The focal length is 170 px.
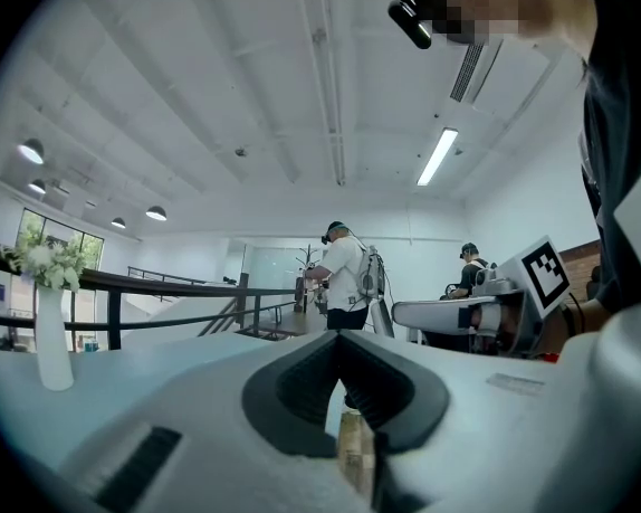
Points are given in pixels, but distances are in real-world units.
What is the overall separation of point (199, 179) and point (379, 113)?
4435 mm

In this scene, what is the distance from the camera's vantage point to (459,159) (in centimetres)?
215.0

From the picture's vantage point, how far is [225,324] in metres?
3.05

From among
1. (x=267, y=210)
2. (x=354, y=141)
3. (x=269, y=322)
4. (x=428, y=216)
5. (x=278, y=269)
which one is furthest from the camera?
(x=278, y=269)

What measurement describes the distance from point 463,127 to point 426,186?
62.22 inches

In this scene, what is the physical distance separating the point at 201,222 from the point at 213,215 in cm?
44.1

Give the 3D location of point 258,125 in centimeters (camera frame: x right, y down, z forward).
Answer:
(-101.3, -204.1, 218.4)

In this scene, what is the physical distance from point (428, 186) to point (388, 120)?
181.1 cm

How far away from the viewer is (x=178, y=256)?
13.064ft

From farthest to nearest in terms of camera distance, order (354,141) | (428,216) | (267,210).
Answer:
(267,210)
(428,216)
(354,141)

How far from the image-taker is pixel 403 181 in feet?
10.58

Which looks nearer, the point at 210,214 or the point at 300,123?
the point at 300,123

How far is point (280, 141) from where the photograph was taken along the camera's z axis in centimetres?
265.9

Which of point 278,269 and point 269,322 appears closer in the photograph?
point 269,322

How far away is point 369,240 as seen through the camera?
329.4cm

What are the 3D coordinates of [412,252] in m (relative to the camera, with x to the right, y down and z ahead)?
(1.854, -0.082, 3.114)

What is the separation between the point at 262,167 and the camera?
3.46m

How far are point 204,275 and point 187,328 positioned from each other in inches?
77.00

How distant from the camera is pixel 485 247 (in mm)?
2489

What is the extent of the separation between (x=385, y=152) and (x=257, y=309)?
3146 mm

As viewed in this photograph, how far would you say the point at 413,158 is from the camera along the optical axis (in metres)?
2.54

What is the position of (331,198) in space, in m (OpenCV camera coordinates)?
(0.225, -1.283, 3.584)

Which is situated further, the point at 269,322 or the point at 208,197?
the point at 208,197
